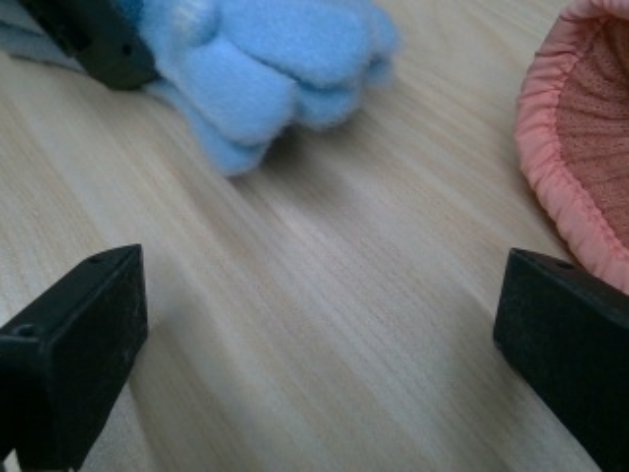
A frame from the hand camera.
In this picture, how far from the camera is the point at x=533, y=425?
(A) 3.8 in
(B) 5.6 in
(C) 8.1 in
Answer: (A)
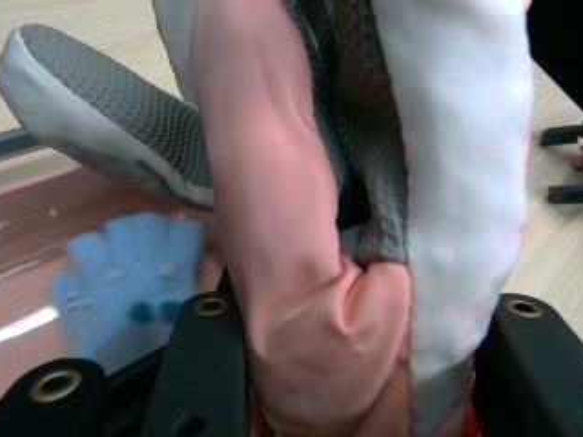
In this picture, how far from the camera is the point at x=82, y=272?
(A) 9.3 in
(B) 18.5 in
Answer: (A)
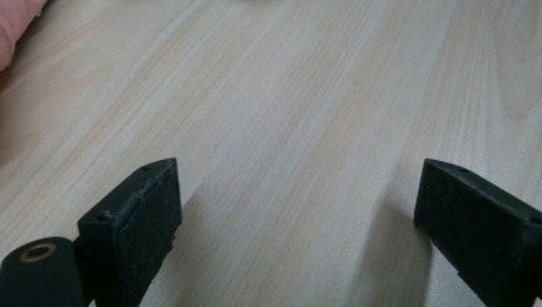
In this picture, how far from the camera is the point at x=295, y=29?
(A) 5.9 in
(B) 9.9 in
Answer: (A)
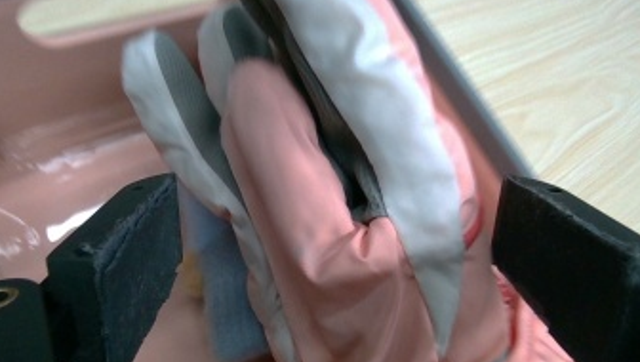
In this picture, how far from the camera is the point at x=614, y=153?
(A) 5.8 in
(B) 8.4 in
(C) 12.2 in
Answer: (C)
